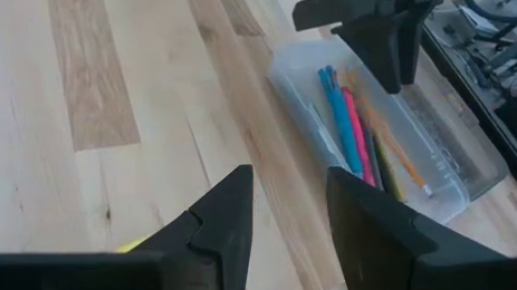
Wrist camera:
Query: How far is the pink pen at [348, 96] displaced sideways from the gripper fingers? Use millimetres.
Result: 90 to the right
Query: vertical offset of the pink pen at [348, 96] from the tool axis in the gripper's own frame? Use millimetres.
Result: 62 down
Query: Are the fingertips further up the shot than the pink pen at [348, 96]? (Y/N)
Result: N
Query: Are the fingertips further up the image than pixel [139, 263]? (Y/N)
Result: Y
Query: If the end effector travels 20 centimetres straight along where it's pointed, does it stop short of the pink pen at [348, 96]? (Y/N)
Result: Y
